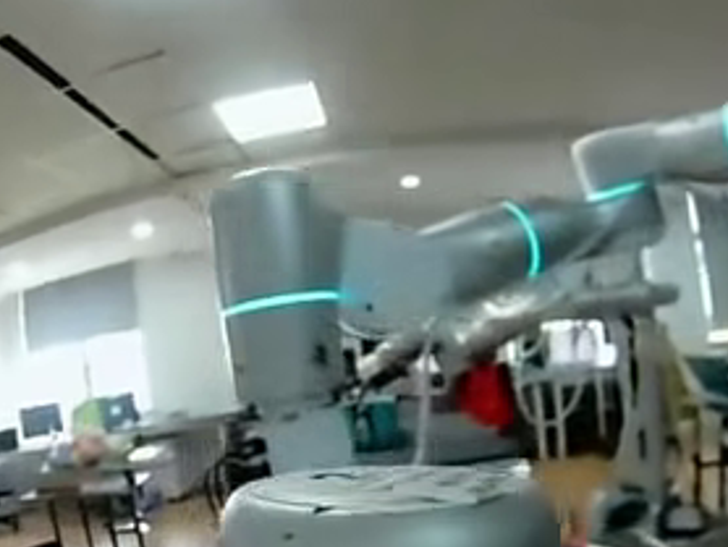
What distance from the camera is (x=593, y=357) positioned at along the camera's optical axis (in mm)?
4482

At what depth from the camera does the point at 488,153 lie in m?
4.156

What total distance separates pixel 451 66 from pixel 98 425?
8.524 feet

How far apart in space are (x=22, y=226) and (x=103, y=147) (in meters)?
1.419

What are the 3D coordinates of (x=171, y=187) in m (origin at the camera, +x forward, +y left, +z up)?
(4.030, 1.444, 0.711)

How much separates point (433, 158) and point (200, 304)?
2.350 metres

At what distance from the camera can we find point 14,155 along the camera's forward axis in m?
2.918

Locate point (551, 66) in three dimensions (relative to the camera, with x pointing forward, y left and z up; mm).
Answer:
(3039, -1059, 1292)

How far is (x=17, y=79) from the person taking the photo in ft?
7.274

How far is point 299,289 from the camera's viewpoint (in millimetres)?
433

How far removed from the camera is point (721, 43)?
8.294ft

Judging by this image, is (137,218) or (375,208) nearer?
(137,218)

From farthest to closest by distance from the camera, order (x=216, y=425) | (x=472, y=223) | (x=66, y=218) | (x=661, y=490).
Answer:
(x=216, y=425) > (x=66, y=218) > (x=661, y=490) > (x=472, y=223)

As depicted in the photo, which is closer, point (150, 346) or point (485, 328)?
point (485, 328)

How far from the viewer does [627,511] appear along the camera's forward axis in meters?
1.960

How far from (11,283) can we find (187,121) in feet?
10.179

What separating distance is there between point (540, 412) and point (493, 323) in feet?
10.792

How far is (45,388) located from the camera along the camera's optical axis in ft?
15.320

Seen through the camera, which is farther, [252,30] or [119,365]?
[119,365]

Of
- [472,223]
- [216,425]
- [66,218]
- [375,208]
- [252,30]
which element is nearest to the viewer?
[472,223]

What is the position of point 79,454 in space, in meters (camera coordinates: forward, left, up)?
(1.922, 1.149, -0.649)

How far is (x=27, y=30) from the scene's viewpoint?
191.0 centimetres

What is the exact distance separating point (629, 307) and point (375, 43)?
1.826m
